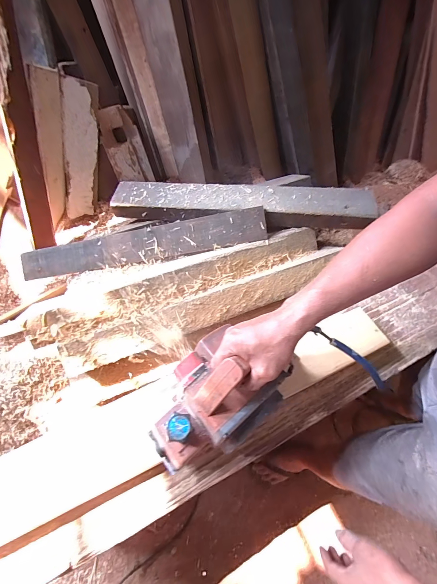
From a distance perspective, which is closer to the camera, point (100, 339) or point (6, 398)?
point (100, 339)

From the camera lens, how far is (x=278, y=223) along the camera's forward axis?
77.8cm

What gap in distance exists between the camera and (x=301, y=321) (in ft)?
1.142

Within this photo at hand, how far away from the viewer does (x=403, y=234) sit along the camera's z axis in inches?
13.23

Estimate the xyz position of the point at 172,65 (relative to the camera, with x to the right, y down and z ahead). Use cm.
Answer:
(-13.7, -67.7, 81.6)

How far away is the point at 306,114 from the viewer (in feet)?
3.660

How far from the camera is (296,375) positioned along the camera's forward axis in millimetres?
495

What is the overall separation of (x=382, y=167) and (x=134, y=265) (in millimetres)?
1295

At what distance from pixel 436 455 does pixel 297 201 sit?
61.9 cm

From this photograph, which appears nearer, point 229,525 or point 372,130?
point 229,525

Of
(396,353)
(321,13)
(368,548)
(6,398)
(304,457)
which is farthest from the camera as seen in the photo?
(321,13)

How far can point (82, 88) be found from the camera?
0.838m

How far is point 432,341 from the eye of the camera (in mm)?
583

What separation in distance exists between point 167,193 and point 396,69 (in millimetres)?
1157

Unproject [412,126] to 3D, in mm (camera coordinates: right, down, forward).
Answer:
(878, -749, 1233)

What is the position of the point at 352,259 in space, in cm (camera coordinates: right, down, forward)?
(17.6, -4.2, 35.8)

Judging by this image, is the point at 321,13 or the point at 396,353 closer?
the point at 396,353

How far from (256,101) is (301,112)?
20.0cm

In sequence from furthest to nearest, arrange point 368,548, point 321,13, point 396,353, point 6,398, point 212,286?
point 321,13 → point 6,398 → point 212,286 → point 396,353 → point 368,548

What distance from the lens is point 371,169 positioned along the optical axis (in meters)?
1.347

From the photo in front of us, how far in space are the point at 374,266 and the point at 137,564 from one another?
3.640 ft

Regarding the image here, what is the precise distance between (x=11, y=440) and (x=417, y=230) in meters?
1.143

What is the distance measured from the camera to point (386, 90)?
1.197 metres
